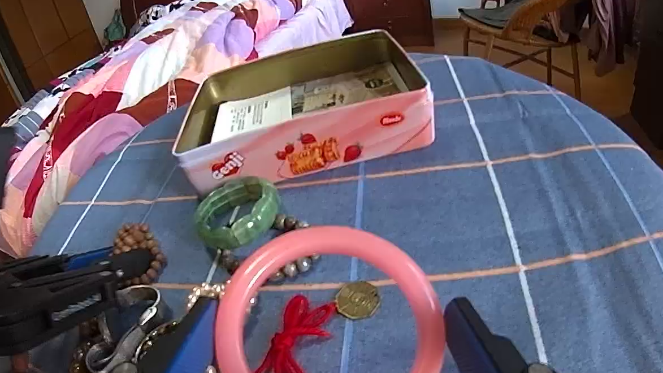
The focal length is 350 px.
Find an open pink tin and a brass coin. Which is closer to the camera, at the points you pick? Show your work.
Open pink tin: at (316, 147), depth ≈ 24.3 cm
Brass coin: at (358, 300), depth ≈ 17.5 cm
Depths: 17.5 < 24.3
Closer: brass coin
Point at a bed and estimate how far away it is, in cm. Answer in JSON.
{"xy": [169, 63], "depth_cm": 81.0}
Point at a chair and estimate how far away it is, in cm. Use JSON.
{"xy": [525, 23], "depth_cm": 82.6}
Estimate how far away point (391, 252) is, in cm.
12.3
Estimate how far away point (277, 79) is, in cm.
35.4
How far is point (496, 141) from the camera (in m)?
0.237
